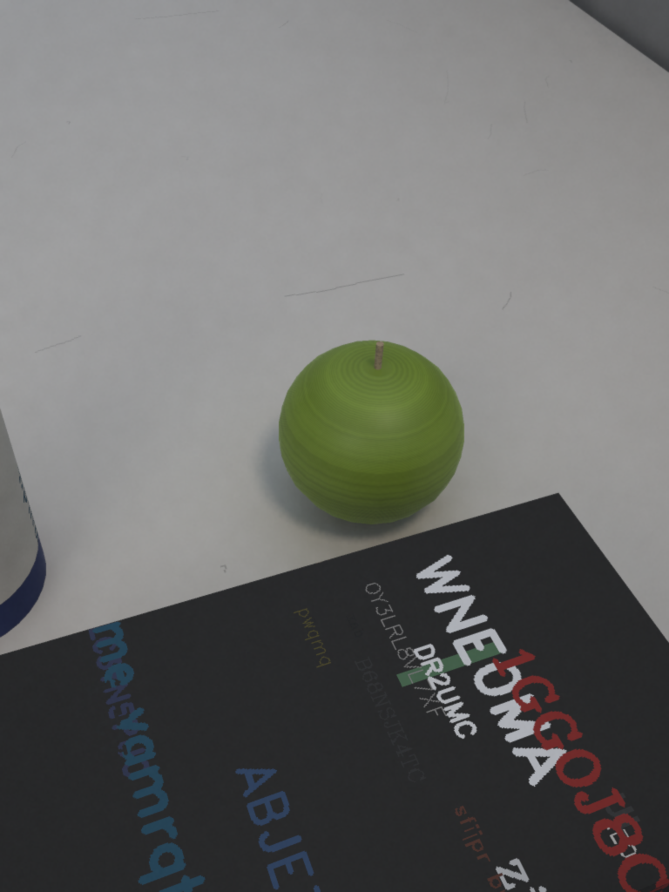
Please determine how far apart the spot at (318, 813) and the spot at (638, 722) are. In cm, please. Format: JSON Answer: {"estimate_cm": 8}
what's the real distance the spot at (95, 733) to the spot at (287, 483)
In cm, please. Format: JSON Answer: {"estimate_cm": 15}
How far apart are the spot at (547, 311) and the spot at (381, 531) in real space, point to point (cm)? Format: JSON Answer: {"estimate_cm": 16}
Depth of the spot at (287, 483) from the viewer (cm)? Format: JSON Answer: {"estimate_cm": 35}
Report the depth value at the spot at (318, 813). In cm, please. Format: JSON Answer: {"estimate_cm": 20}
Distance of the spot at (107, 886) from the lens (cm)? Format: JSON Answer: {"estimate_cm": 19}
